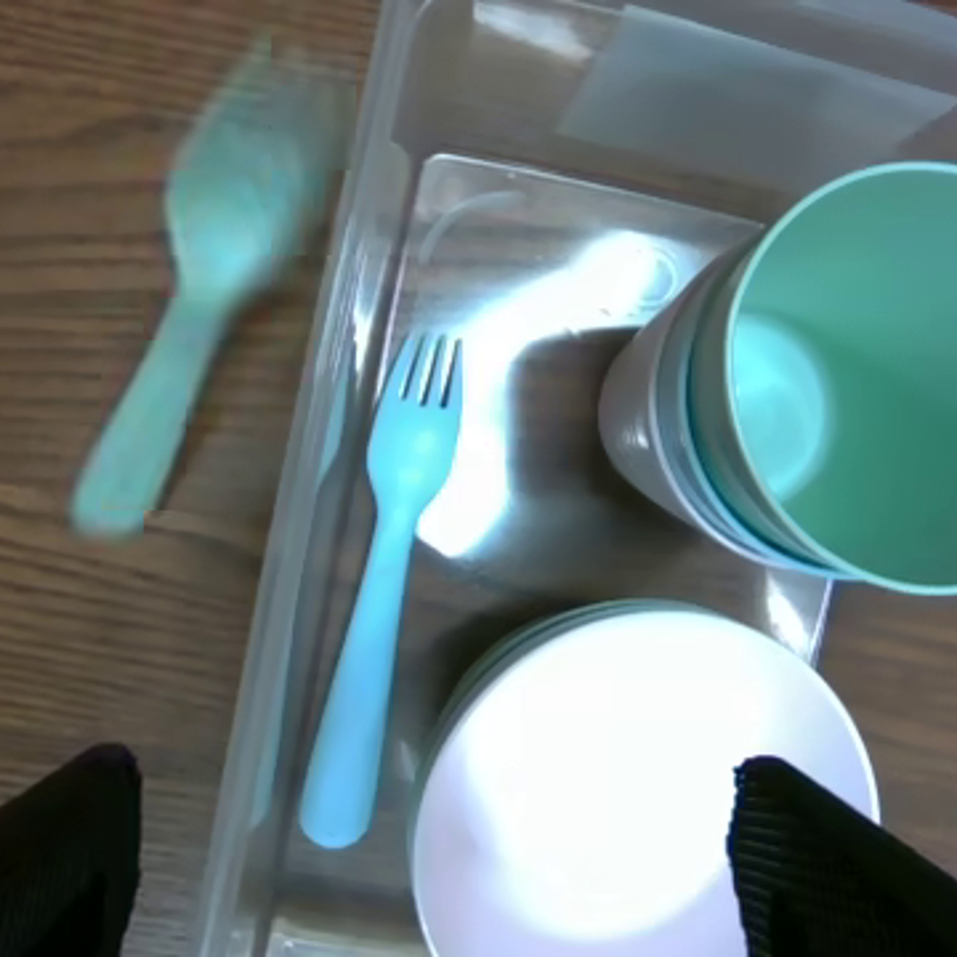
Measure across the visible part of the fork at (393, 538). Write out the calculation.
Physical size ≈ 15.7 cm
Edge pixels: (332, 845), (435, 332)
Apparent size = sqrt((435 - 332)^2 + (845 - 332)^2) = 523 px
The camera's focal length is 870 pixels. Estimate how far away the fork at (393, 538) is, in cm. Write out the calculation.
Distance = focal length * physical size / apparent size = 870 * 15.7 / 523 = 26.1 cm
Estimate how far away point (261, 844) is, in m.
0.25
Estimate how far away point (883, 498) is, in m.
0.22
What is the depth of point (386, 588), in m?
0.25
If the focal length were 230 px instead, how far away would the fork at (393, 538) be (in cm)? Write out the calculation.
Distance = focal length * physical size / apparent size = 230 * 15.7 / 523 = 6.9 cm
